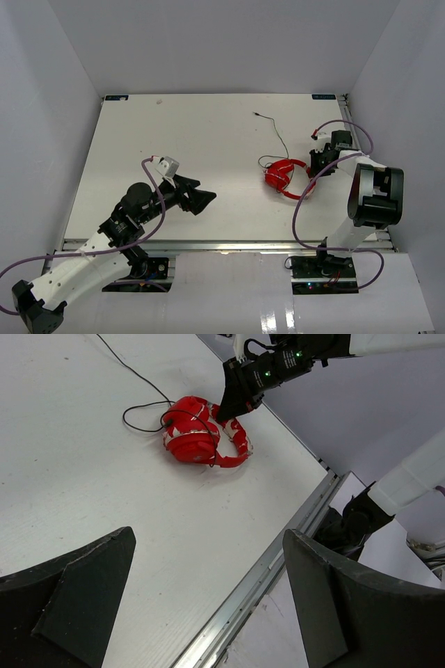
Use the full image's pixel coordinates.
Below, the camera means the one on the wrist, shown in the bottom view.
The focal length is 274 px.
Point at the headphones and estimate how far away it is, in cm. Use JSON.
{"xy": [197, 437], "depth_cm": 42.8}
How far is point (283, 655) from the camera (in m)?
0.388
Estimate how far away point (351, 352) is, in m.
0.384
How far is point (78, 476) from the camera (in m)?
0.378
